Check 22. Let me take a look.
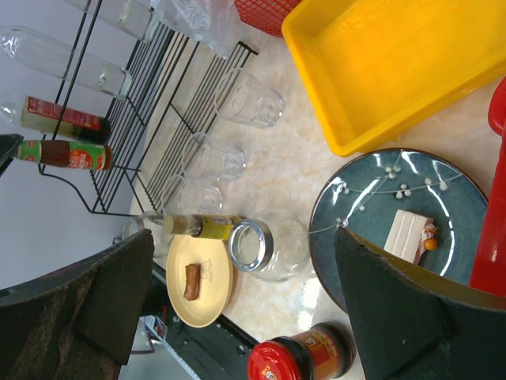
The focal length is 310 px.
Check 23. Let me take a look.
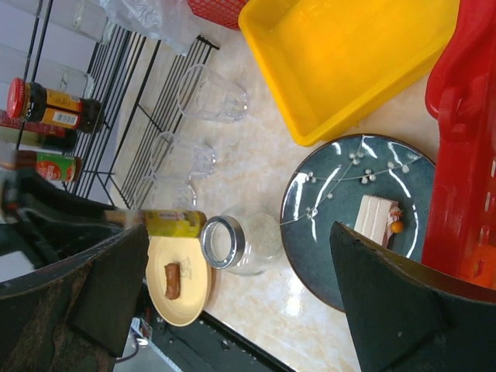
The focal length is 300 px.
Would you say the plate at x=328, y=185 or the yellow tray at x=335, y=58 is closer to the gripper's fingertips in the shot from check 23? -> the plate
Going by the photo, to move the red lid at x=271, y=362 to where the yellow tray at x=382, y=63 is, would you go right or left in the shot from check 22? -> right
